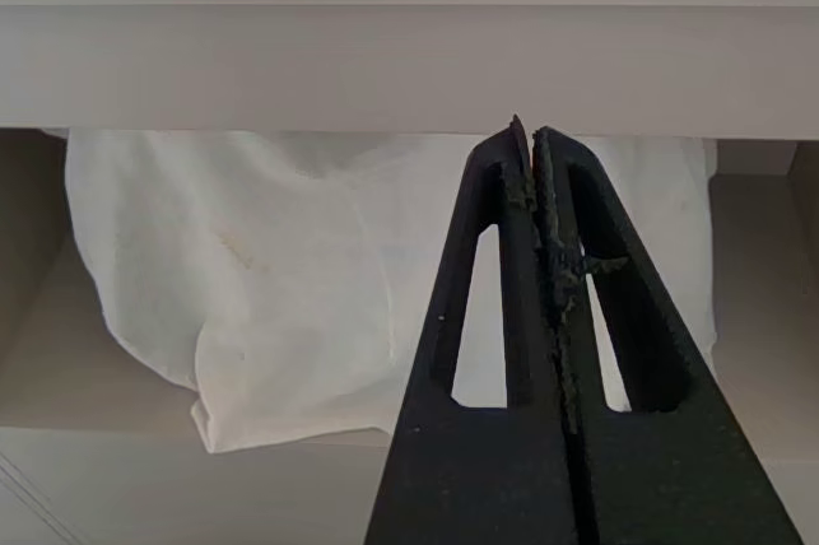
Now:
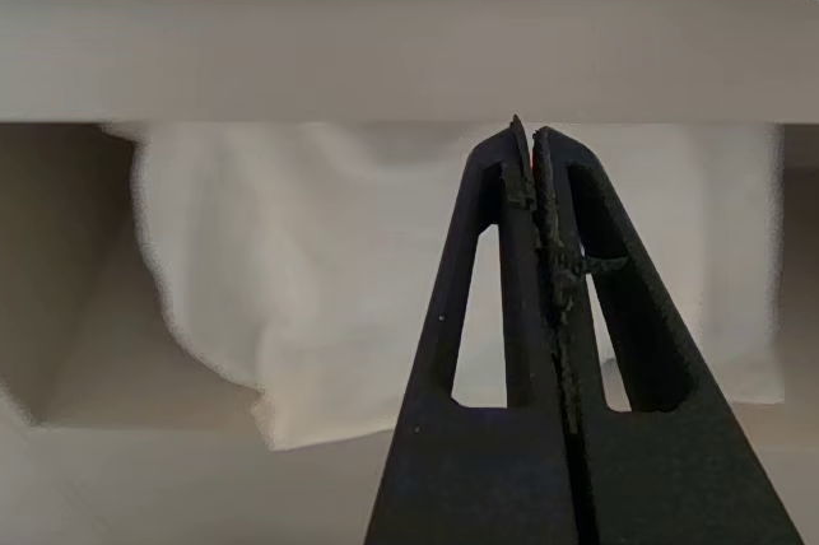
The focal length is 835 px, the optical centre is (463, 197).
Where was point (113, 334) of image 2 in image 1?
[57, 333]
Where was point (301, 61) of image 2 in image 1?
[184, 72]
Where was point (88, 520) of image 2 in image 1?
[38, 517]
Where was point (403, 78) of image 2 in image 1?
[288, 89]
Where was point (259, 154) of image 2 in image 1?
[183, 159]
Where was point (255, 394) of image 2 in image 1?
[193, 395]
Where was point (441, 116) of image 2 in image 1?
[332, 127]
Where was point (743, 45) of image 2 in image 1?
[626, 60]
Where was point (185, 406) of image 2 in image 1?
[123, 407]
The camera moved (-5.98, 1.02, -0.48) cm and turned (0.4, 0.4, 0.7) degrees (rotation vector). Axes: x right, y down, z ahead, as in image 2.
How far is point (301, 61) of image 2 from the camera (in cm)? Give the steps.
In image 1: (184, 72)
Lens distortion: small
With the camera's turn undone = (184, 72) rotated by (-0.4, -0.4, -0.7) degrees = (176, 81)
Disparity in x = 176 − 301 = -125 px
Pixels from centre = 176 − 463 = -287 px
Depth = (focal length × move right − pixels from centre × move ahead) / disparity = (835 × (-5.98) − (-287) × (-0.48)) / (-125) = (-4993.3 − 137.76) / (-125) = -5131.06 / (-125) = 41.0 cm
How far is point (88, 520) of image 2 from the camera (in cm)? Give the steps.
In image 1: (38, 517)
Lens distortion: small
With the camera's turn undone = (38, 517) rotated by (-0.4, -0.4, -0.7) degrees = (33, 530)
Disparity in x = 33 − 88 = -55 px
Pixels from centre = 33 − 463 = -430 px
Depth = (focal length × move right − pixels from centre × move ahead) / disparity = (835 × (-5.98) − (-430) × (-0.48)) / (-55) = (-4993.3 − 206.4) / (-55) = -5199.7 / (-55) = 94.5 cm
